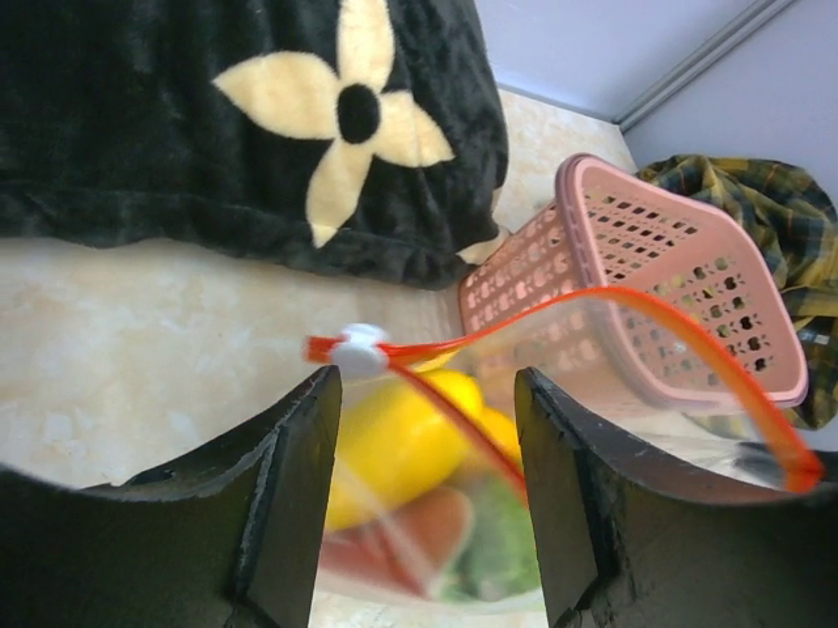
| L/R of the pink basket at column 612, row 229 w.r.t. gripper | Right |
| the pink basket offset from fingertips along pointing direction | 11.9 in |
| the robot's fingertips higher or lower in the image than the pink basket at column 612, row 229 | Lower |
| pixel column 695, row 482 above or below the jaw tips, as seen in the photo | Below |
